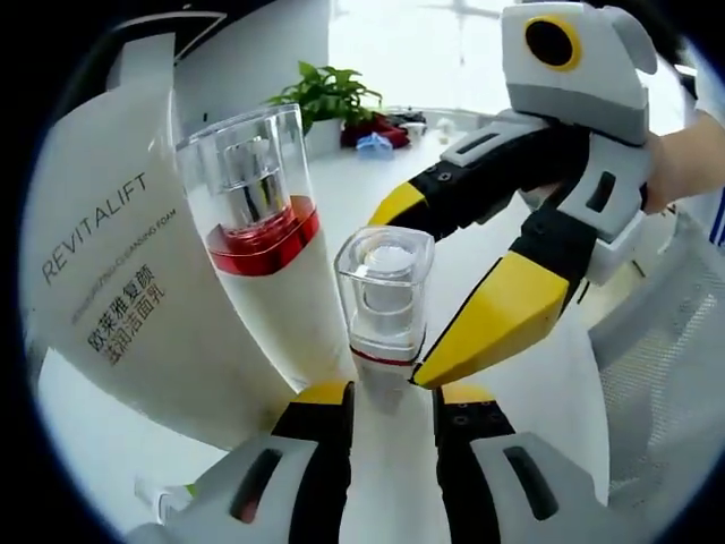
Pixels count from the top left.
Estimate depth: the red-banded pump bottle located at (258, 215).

Its depth is about 6.7 centimeters.

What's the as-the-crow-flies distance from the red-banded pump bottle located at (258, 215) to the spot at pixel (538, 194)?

My estimate is 12.8 centimeters.

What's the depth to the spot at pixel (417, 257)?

Maybe 7.1 centimeters.

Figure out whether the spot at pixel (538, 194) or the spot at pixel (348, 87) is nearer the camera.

That would be the spot at pixel (538, 194).

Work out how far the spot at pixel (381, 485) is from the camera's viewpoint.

Estimated at 10.5 centimeters.

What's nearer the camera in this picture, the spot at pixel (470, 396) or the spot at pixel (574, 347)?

The spot at pixel (470, 396) is nearer.

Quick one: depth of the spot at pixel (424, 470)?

About 11.2 centimeters from the camera.

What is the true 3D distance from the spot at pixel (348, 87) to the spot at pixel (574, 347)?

91.1 centimeters

